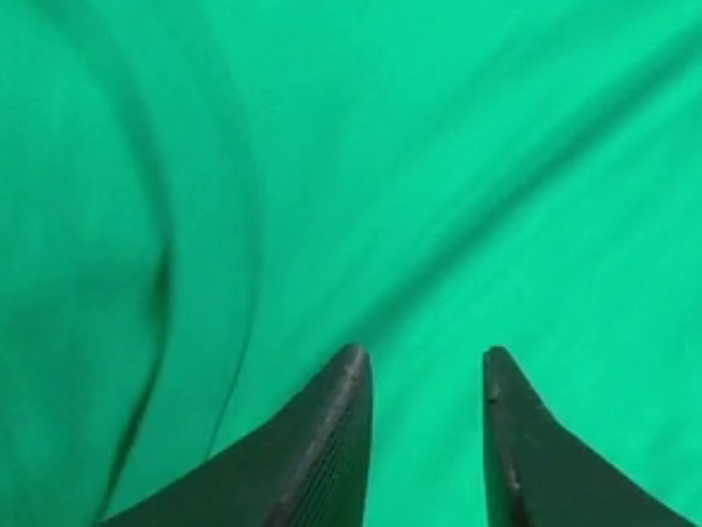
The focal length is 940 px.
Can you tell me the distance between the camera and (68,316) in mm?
209

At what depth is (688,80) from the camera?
31.5 centimetres

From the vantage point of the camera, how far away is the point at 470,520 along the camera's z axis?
0.256 meters

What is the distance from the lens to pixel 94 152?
214mm

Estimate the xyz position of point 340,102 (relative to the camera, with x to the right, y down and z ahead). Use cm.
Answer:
(-0.2, -4.2, 24.5)

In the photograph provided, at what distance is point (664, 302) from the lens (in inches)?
11.88

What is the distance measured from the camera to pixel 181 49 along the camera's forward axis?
0.739 ft

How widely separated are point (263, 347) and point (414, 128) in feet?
0.240

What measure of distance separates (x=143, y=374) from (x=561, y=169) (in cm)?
13.9

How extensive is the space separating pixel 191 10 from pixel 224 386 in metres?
0.089

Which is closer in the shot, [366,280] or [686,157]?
[366,280]

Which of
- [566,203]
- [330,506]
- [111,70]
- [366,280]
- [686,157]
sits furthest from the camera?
[686,157]

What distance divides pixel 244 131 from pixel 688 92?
16.7 centimetres

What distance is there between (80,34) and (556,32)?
0.144 m

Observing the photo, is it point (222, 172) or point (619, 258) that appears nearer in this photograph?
point (222, 172)

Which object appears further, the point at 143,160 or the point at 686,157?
the point at 686,157

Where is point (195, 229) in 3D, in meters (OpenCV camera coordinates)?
(-0.035, -0.008, 0.224)

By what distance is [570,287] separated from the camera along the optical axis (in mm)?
282

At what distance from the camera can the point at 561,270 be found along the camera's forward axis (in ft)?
0.919

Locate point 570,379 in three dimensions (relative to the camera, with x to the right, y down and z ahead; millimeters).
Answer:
(67, 35, 280)

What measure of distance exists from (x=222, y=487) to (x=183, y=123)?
14.4 cm

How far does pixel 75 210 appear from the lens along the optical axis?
0.211 metres

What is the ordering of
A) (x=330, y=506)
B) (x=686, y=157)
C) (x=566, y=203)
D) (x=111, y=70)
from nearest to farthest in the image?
(x=330, y=506) → (x=111, y=70) → (x=566, y=203) → (x=686, y=157)
